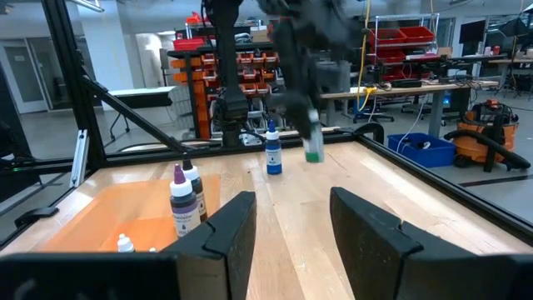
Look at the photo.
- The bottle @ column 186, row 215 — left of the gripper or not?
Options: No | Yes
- Yes
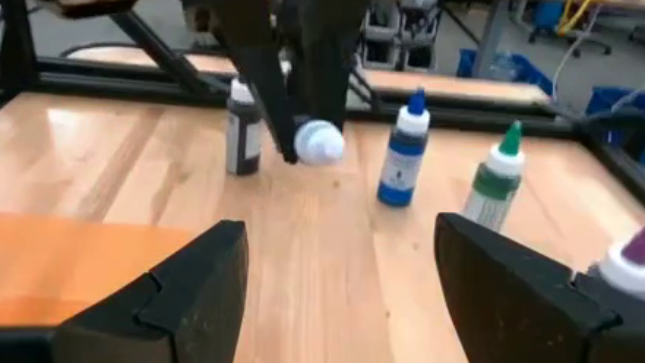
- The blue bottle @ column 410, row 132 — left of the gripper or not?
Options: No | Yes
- No
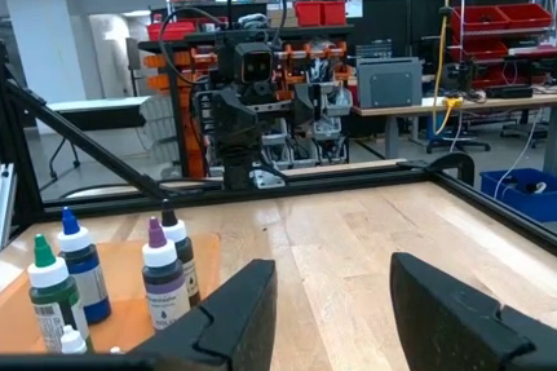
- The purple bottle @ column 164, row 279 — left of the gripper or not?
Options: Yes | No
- Yes
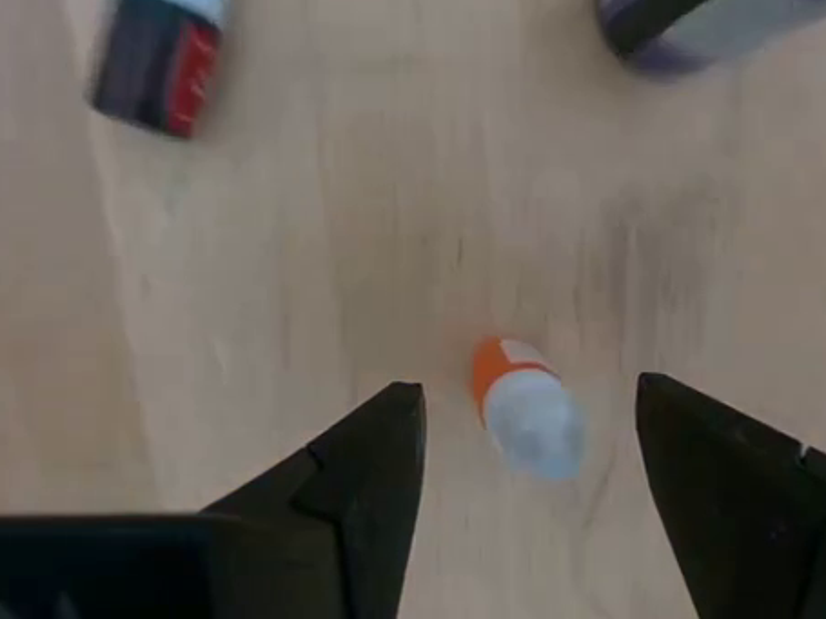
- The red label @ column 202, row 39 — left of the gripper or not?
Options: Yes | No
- Yes
